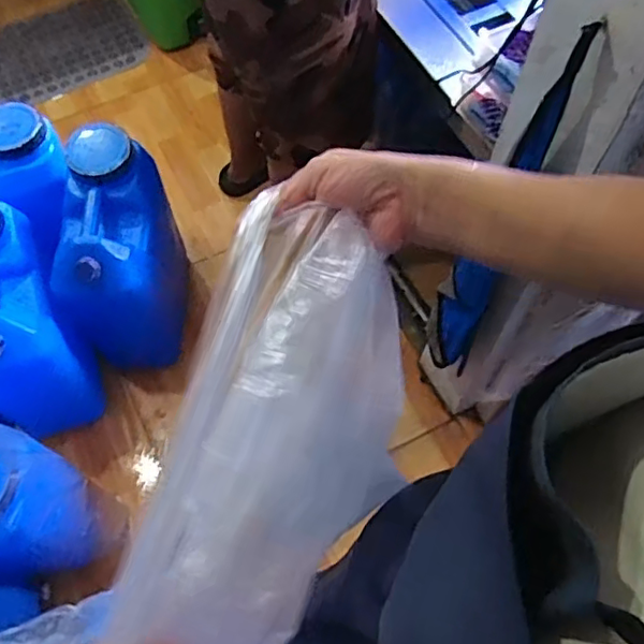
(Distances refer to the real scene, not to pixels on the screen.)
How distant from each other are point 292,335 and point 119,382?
1061 millimetres

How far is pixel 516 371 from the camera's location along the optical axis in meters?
0.91

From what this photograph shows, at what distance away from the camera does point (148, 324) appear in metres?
1.25

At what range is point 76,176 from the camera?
1.12m

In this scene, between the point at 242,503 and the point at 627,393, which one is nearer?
the point at 627,393

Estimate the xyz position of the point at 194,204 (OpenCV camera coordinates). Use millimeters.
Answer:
(-327, -302, 1633)

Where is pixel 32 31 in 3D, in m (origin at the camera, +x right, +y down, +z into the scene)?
(-0.862, -0.865, 1.879)

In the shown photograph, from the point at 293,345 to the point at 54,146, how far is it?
39.61 inches

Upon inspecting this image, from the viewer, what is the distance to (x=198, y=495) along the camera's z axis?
37.7cm

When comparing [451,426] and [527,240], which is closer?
[527,240]

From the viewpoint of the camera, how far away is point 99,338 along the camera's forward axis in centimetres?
121.0

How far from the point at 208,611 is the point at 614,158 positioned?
0.56 metres

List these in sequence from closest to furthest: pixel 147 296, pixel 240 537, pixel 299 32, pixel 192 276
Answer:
pixel 240 537, pixel 299 32, pixel 147 296, pixel 192 276

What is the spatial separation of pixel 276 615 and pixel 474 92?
28.45 inches

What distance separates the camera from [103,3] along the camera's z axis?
1886mm

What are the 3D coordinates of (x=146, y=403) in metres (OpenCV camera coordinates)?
(-0.375, 0.173, 1.363)

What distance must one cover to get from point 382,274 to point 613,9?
334 millimetres

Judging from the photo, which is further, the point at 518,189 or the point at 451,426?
the point at 451,426

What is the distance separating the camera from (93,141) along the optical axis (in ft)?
3.73

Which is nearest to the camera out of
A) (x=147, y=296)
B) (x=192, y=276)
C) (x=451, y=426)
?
(x=147, y=296)

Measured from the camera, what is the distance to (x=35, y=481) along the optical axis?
3.089ft

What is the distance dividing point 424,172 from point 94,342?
0.96 meters

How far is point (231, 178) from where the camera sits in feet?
5.15
